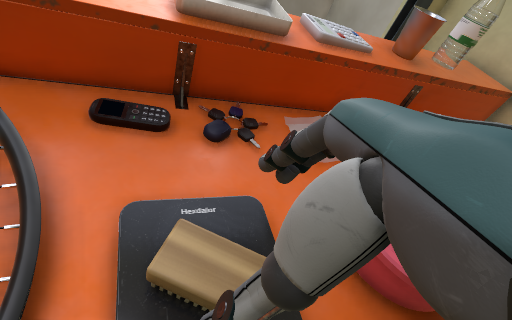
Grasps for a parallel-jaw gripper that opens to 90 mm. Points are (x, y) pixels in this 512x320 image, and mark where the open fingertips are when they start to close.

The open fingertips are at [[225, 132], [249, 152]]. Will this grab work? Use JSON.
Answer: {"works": false, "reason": "finger_hits_object"}

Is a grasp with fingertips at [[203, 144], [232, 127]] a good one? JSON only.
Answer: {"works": true}

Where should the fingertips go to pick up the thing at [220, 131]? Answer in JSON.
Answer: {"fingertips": [[204, 122], [232, 145]]}

